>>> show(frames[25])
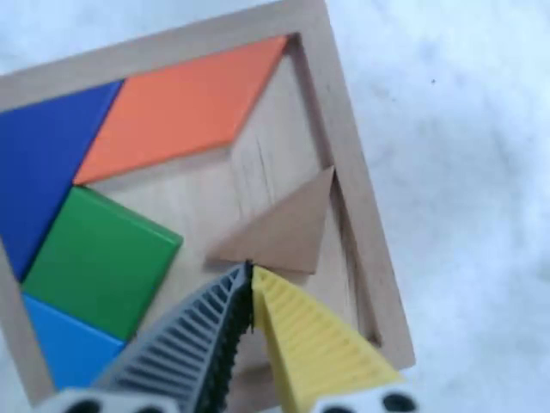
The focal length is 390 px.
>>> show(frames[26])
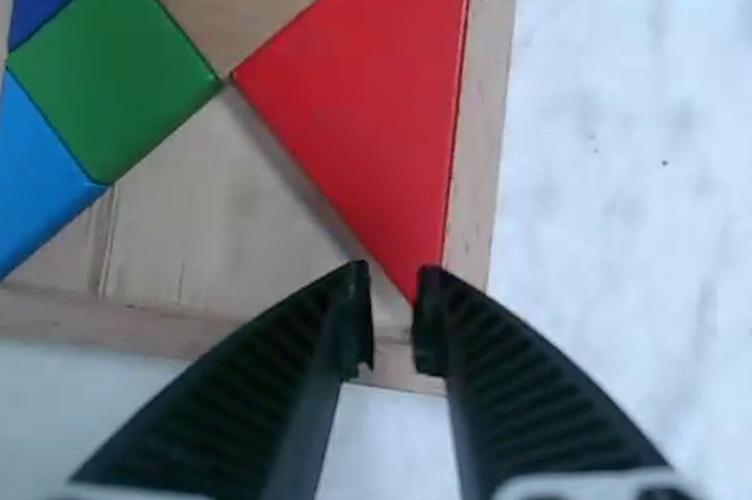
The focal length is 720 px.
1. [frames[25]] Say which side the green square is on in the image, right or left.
left
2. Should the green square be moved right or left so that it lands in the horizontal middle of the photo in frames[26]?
right
